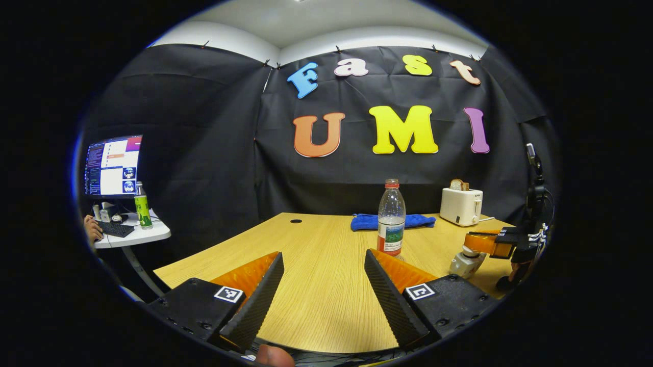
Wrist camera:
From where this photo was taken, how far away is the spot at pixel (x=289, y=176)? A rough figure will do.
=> From the lens, the spot at pixel (x=289, y=176) is about 87 centimetres away.
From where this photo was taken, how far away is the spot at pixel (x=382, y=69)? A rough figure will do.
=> From the lens, the spot at pixel (x=382, y=69) is about 74 centimetres away.
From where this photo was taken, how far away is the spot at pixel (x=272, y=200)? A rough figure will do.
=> From the lens, the spot at pixel (x=272, y=200) is about 91 centimetres away.
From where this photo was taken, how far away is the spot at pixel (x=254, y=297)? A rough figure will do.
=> From the lens, the spot at pixel (x=254, y=297) is about 7 centimetres away.
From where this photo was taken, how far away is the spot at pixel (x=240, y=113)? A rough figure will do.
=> From the lens, the spot at pixel (x=240, y=113) is about 81 centimetres away.
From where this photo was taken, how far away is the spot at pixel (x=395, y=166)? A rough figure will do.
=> From the lens, the spot at pixel (x=395, y=166) is about 72 centimetres away.
